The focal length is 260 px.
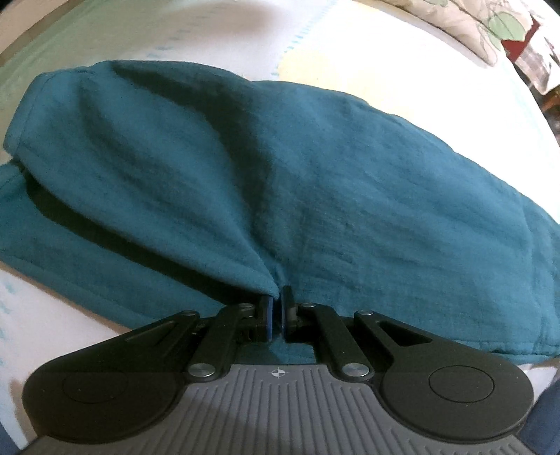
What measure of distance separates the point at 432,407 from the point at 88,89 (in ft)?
0.985

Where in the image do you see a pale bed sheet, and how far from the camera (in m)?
(217, 38), 0.295 m

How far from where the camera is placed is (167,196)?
157mm

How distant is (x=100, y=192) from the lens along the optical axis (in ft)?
0.501

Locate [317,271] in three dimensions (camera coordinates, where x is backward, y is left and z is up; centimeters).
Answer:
(-16.1, -2.4, -2.1)

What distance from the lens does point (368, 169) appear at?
0.187m

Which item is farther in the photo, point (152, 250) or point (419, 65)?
point (419, 65)

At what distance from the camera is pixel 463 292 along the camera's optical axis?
169mm

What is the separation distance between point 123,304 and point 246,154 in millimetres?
128

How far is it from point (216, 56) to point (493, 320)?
41.8cm

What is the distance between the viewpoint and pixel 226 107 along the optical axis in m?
0.178

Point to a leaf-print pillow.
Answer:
[490, 25]

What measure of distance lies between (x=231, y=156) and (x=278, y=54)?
8.89 inches

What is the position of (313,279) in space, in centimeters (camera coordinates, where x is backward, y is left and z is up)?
(-15.9, -2.2, -2.6)

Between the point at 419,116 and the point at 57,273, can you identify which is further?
the point at 419,116

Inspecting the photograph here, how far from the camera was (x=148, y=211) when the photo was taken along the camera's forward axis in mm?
156

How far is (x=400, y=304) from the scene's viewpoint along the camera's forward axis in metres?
0.161

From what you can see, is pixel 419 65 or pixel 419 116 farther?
pixel 419 65

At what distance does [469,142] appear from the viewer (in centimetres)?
29.0
